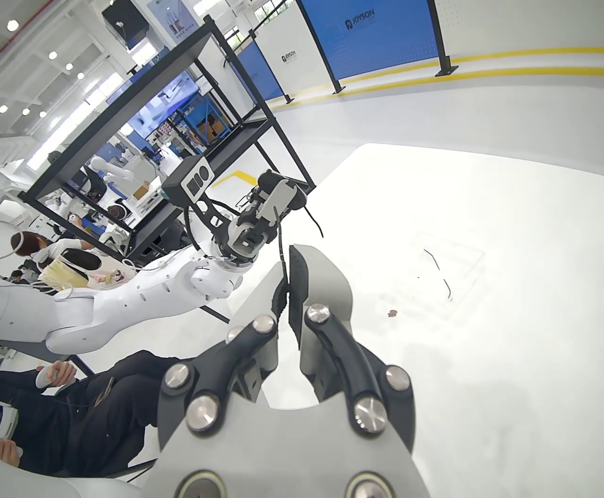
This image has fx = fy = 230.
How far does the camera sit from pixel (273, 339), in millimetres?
83
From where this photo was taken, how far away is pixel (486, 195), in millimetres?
371
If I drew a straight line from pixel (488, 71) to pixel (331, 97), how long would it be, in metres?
2.065
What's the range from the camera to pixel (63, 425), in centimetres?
69.2
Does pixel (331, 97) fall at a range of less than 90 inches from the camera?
Nope.
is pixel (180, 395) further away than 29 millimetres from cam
Yep.
